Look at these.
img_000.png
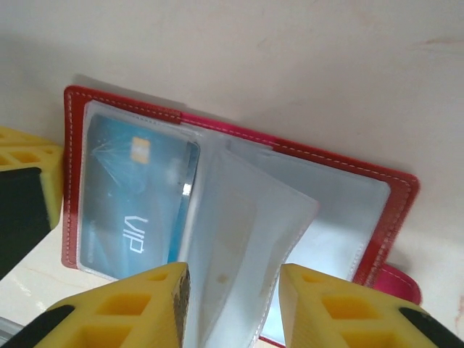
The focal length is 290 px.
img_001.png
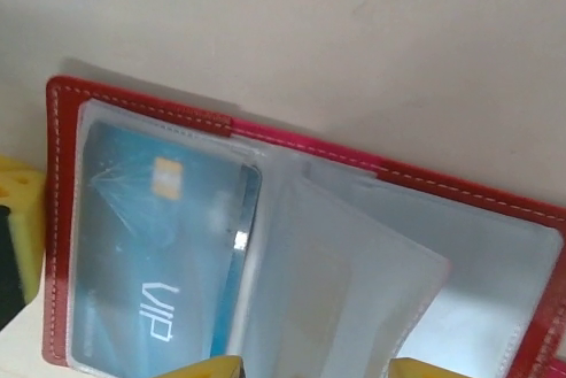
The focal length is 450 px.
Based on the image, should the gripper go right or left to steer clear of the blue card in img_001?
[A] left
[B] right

B

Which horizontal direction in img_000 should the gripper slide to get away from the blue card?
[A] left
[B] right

B

